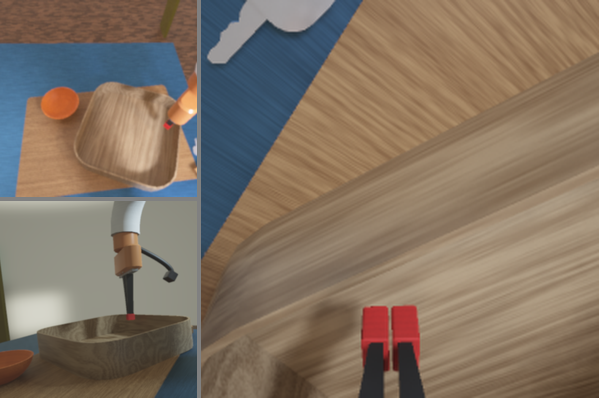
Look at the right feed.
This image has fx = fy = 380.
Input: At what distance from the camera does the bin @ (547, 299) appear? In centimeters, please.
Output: ~20.8 cm
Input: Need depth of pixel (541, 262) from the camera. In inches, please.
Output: ~7.5 in
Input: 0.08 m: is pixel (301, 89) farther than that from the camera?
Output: yep
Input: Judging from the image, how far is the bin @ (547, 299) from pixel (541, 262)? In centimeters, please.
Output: ~3.1 cm
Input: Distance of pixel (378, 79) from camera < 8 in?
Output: yep
